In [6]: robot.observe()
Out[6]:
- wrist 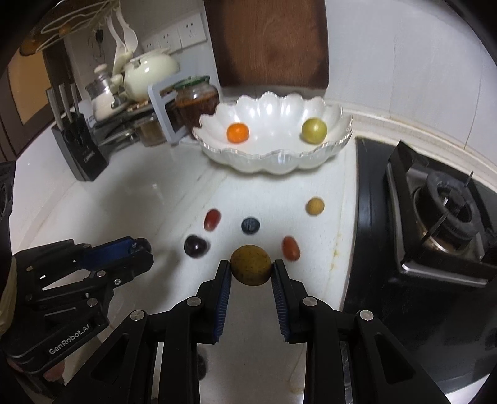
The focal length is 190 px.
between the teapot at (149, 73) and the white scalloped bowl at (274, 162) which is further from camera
teapot

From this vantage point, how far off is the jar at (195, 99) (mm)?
339

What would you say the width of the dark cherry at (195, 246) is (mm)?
29

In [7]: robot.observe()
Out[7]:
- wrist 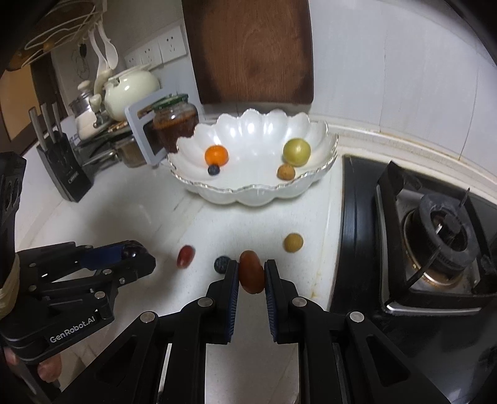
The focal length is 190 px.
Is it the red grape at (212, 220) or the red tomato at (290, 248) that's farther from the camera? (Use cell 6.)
red grape

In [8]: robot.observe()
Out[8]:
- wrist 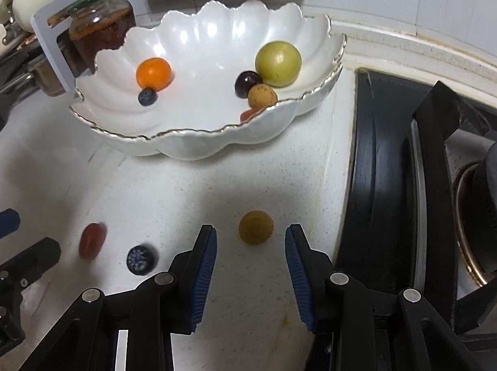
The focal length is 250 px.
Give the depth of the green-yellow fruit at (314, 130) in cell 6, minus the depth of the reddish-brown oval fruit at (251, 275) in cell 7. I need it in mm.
185

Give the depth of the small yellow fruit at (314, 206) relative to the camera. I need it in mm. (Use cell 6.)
225

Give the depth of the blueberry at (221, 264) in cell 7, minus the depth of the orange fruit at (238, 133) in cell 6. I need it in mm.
-137

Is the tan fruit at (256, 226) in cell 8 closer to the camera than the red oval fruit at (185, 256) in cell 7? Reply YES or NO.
YES

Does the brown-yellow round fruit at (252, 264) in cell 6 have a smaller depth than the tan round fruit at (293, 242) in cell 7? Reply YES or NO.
YES

